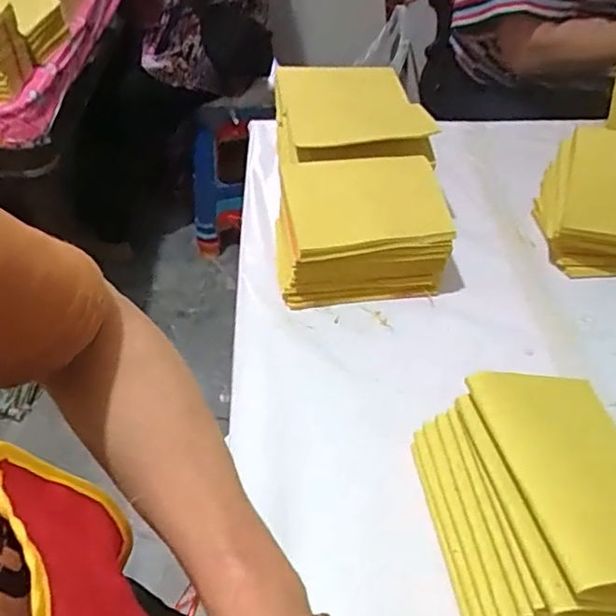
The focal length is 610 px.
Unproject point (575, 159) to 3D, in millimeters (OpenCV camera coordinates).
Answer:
(290, -162, 663)

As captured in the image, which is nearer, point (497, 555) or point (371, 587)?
point (497, 555)

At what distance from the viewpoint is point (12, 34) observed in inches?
44.63

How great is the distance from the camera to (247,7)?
1.587 metres

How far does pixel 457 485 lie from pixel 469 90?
1017mm

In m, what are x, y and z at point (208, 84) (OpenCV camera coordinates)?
(-0.276, -0.621, 1.696)

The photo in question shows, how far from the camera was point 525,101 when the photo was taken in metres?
0.991

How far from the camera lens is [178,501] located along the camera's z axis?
11.74 inches

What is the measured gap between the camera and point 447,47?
1163 millimetres

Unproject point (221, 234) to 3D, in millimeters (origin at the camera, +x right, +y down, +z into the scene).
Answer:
(-302, -257, 2140)

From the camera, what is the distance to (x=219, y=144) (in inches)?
76.96

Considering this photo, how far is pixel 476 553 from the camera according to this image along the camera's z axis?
1.369ft

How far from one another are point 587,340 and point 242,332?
0.356 metres

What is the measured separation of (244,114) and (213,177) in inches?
12.50

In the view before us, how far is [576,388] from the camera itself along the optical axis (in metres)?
0.465

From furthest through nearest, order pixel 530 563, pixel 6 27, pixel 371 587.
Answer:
pixel 6 27
pixel 371 587
pixel 530 563

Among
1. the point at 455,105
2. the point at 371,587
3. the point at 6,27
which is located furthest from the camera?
the point at 455,105

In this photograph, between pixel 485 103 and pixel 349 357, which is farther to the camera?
pixel 485 103

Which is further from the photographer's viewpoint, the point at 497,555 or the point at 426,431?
the point at 426,431

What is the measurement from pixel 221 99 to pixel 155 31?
0.862 ft

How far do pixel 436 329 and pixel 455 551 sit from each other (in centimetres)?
23.3

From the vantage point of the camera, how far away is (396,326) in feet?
2.022

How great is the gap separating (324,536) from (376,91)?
1.765 feet
